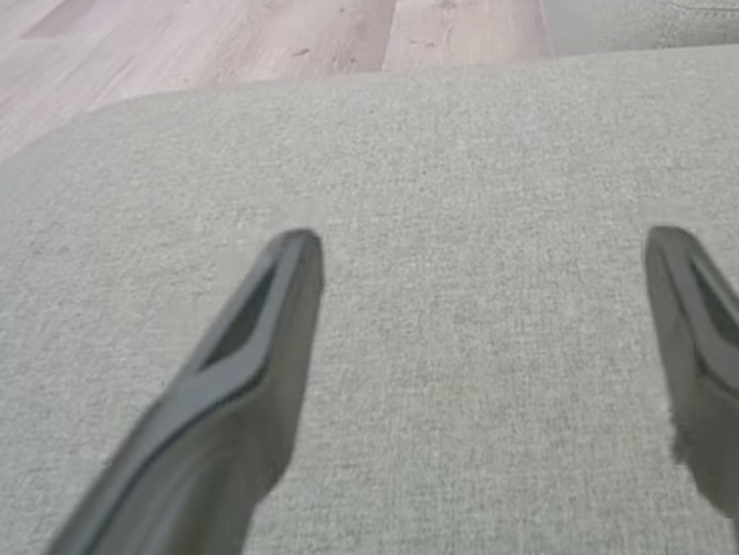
Please tell me the depth of the point at [369, 128] as seen from the camera. about 367 millimeters
Depth of the point at [5, 439] from the viewer? about 252 millimeters
So how far away from us is the point at [153, 471] in this picture? about 73 millimeters
What's the camera's distance to the point at [570, 381]? about 221 millimeters
Compute the depth of the point at [704, 132] in camera coordinates. about 309 millimeters
Please verify whether the lens is less than 320 millimeters from the point at [57, 502]. Write 1 for yes and 0 for no. 1
What's the length of the vector from the point at [369, 128] to the point at [570, 381]? about 183 millimeters
